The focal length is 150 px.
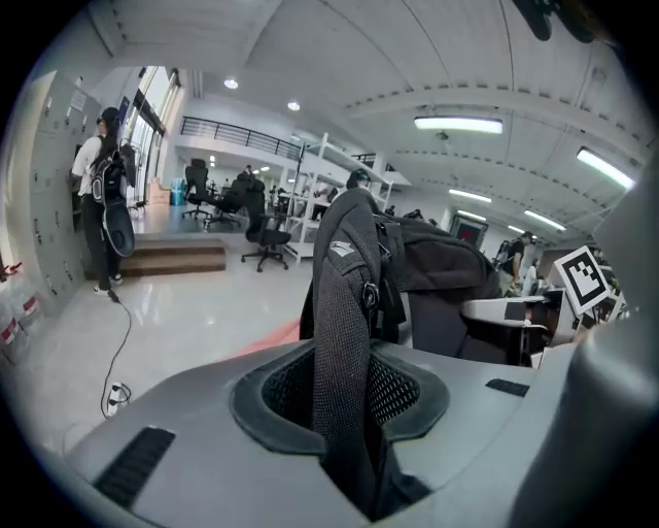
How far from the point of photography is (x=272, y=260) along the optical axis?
7.521 feet

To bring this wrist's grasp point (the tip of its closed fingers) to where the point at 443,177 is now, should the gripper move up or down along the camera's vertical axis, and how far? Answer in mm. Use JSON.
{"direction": "up", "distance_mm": 2607}

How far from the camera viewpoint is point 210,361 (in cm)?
78.0

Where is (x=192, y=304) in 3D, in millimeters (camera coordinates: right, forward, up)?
(-1287, 1109, -377)

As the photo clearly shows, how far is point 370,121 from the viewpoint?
93.04 inches

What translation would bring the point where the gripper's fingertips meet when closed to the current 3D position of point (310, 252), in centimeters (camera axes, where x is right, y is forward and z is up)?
(-41.0, 258.9, 25.0)

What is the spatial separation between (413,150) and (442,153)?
0.669 meters

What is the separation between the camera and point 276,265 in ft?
7.170

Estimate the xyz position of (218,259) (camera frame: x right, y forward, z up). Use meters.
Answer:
(-1.463, 1.730, 0.051)

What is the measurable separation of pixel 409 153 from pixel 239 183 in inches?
153.05

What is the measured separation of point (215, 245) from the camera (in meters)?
1.863

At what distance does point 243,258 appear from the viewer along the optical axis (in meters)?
2.009

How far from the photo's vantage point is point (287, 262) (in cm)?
236.7

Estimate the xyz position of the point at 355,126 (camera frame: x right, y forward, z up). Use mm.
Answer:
(447, 2521, 2753)

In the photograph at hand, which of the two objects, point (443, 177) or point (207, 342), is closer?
point (207, 342)

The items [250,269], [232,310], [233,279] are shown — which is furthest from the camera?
[250,269]

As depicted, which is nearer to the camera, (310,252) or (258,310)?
(258,310)

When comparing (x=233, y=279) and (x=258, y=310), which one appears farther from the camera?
(x=233, y=279)

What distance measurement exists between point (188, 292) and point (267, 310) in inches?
33.10

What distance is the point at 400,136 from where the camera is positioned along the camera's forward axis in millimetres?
2585

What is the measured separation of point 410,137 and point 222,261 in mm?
3986

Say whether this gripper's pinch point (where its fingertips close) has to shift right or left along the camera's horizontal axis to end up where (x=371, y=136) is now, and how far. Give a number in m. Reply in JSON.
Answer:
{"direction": "right", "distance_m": 0.827}

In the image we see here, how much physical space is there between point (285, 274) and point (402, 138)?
3.561 meters

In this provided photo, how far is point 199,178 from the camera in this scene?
2.201 m

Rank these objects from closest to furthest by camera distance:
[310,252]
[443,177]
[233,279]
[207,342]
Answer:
[207,342] < [233,279] < [310,252] < [443,177]

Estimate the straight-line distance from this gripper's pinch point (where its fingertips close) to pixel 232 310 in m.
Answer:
1.495

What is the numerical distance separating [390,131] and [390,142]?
48.7 centimetres
